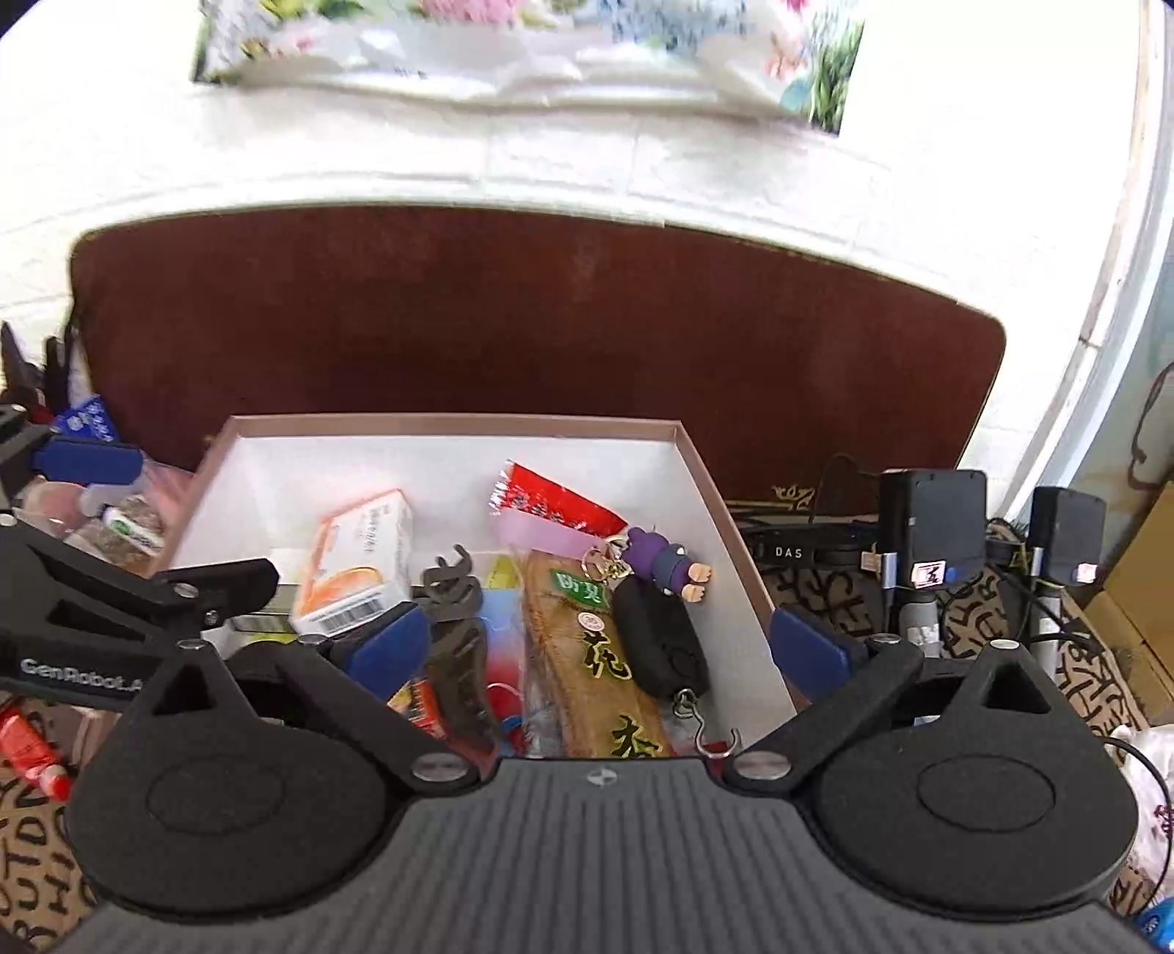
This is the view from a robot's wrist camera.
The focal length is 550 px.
Question: Tell me how wide the purple doll is.
Answer: 2.6 cm

Question: Which one's nearer, the purple doll or the brown headboard?
Answer: the purple doll

Question: what depth is the box at pixel (271,478) at
Answer: 31.7 cm

